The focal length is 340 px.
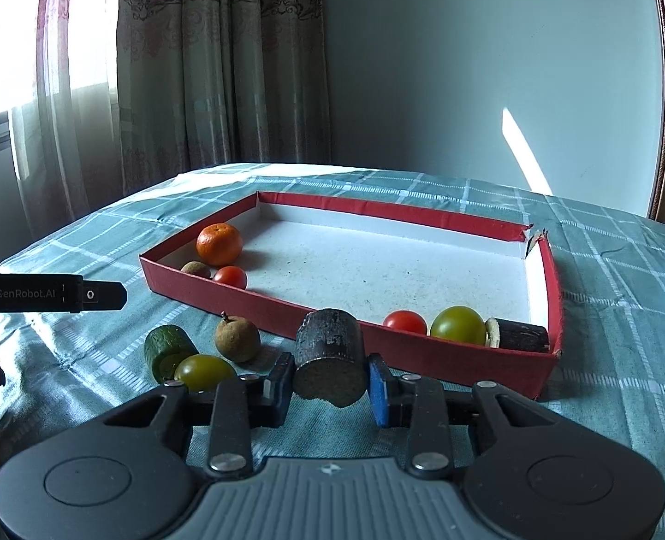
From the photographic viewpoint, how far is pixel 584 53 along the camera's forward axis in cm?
65.8

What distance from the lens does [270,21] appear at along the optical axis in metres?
1.025

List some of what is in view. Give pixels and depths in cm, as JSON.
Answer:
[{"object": "dark stub", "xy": [330, 356], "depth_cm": 11.4}, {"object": "red tray", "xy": [449, 363], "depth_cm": 17.7}]

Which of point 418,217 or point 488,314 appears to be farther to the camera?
point 418,217

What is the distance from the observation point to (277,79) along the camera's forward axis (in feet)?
3.763

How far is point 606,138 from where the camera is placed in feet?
2.369

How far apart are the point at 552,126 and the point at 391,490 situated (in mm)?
1131

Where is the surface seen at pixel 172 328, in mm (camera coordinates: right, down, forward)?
(-97, 35, 192)

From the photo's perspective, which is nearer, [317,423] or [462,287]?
[317,423]

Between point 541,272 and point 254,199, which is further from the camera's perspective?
point 254,199

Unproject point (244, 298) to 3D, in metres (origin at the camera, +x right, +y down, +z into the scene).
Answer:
(-0.057, 0.019, 0.219)

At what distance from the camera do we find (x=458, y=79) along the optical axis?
0.969m

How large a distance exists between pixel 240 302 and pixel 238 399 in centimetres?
14.9

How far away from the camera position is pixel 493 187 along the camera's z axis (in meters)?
0.569

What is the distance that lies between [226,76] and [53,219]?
682mm

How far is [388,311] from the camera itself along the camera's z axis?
0.250 metres

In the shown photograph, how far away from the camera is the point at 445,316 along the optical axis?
0.195m

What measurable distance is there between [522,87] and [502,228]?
0.859m
